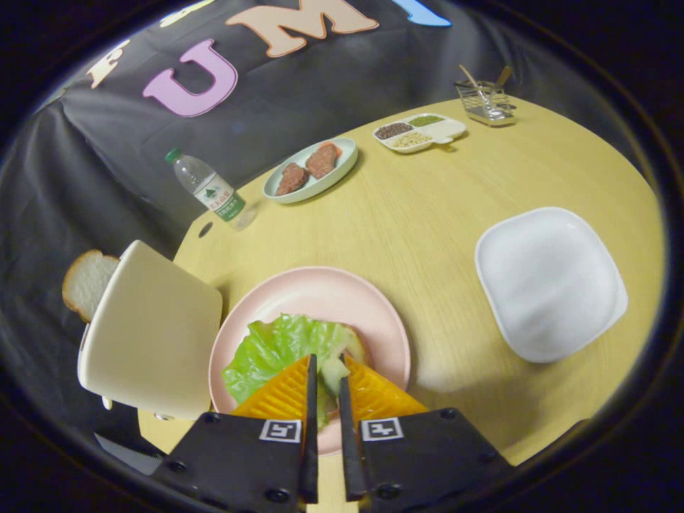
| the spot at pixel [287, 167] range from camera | 50cm |
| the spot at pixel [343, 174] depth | 37cm |
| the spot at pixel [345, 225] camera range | 30cm |
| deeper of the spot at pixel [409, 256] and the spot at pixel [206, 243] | the spot at pixel [206, 243] |
